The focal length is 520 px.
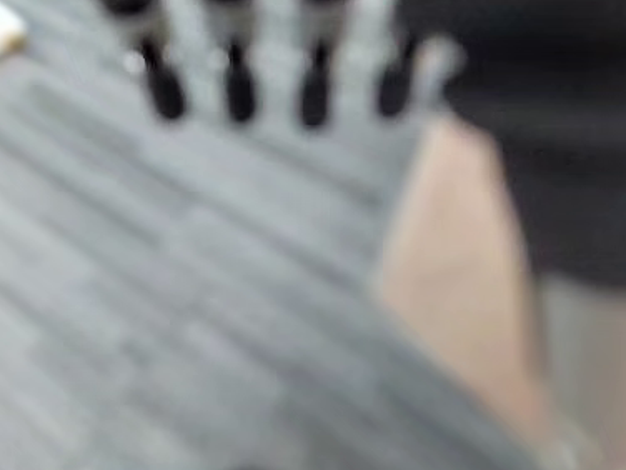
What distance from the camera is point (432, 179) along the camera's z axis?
0.346 meters

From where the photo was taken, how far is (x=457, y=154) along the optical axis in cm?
32.0

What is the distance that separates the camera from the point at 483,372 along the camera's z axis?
0.459 m

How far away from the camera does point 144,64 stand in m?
0.143

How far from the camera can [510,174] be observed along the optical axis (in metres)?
0.120

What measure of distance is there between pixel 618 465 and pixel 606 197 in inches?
4.27

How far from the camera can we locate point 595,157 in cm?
10.3

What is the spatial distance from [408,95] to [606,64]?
0.044m

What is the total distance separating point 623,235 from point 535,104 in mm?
37

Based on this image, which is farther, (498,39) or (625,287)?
(625,287)

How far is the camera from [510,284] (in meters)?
0.350

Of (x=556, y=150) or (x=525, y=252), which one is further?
(x=525, y=252)

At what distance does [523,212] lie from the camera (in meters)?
0.126

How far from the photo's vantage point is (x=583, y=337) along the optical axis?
140 millimetres

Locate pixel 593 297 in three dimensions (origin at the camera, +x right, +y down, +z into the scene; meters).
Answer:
(0.069, 0.016, 0.131)

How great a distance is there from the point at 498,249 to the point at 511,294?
0.040m

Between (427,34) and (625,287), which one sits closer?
(427,34)

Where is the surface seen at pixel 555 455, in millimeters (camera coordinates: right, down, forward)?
(87, 79, 183)

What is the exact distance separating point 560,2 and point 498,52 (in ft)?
0.047

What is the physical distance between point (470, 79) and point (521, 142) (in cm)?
1.6

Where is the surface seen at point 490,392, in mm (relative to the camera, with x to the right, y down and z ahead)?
(164, 147, 478)
